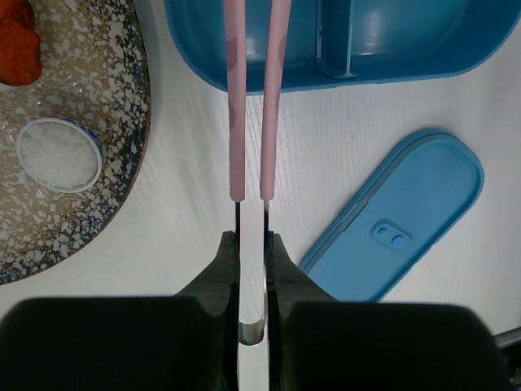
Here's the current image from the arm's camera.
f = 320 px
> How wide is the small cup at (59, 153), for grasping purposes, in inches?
about 1.7 inches
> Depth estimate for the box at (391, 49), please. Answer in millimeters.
about 204 millimeters
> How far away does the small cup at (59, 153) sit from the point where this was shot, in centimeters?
about 16.2 centimeters
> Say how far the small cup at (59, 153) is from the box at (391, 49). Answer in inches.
about 8.1 inches
